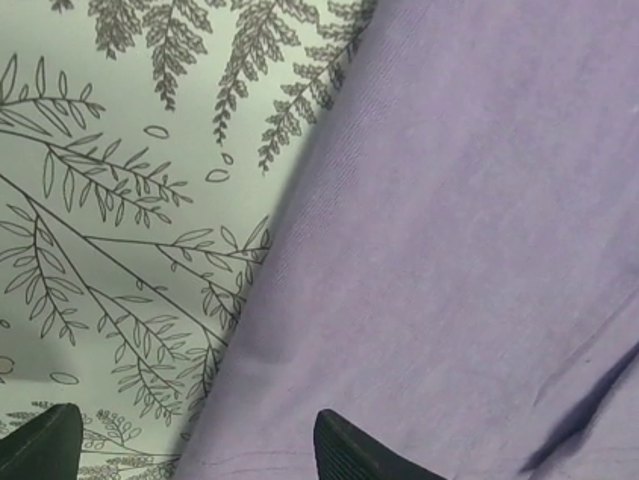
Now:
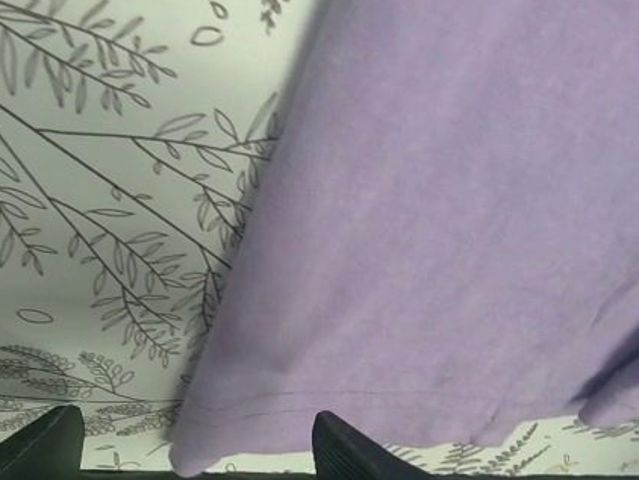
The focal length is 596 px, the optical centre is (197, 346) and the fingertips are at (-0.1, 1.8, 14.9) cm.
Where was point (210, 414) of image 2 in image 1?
[205, 467]
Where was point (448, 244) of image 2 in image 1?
[407, 333]
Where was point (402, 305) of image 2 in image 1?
[370, 381]
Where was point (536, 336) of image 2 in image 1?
[486, 412]
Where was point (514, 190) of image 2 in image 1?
[458, 293]
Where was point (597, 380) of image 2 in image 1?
[542, 453]
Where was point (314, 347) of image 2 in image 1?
[295, 413]
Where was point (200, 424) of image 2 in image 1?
[195, 476]
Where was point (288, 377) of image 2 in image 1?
[273, 438]
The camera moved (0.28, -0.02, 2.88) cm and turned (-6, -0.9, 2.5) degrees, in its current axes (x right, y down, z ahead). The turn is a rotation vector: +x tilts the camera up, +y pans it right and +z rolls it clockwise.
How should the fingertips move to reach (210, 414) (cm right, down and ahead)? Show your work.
In image 1: (205, 467)
Lens distortion: small, but the shift is too small to rely on once the turn is undone
Depth ≈ 16.6 cm
Right of the camera = (x − centre x) × depth ÷ focal length = (210 − 197) × 16.6 ÷ 596 = 0.4 cm
Down from the camera = (y − centre y) × depth ÷ focal length = (414 − 346) × 16.6 ÷ 596 = 1.9 cm
Offset = (right, down, depth) − fingertips = (0.4, 1.9, 16.6) − (-0.1, 1.8, 14.9) = (0.5, 0.1, 1.7) cm
Between the fingers? maybe
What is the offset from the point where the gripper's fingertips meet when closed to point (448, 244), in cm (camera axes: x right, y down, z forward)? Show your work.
In image 1: (407, 333)
Lens distortion: small
Without the rotation = (407, 333) rotated by (6, 0.9, -2.5) degrees = (417, 260)
Shift in x = 417 − 448 = -31 px
Pixels from centre = 417 − 197 = 220 px
Depth = (focal length × move right − pixels from centre × move ahead) ÷ shift = (596 × 0.28 − 220 × 2.88) ÷ (-31) = (166.88 − 633.6) ÷ (-31) = -466.72 ÷ (-31) = 15.1 cm
Right of the camera = (x − centre x) × depth ÷ focal length = (448 − 197) × 15.1 ÷ 596 = 6.4 cm
Down from the camera = (y − centre y) × depth ÷ focal length = (244 − 346) × 15.1 ÷ 596 = -2.6 cm
Offset = (right, down, depth) − fingertips = (6.4, -2.6, 15.1) − (-0.1, 1.8, 14.9) = (6.5, -4.4, 0.2) cm
Between the fingers? no
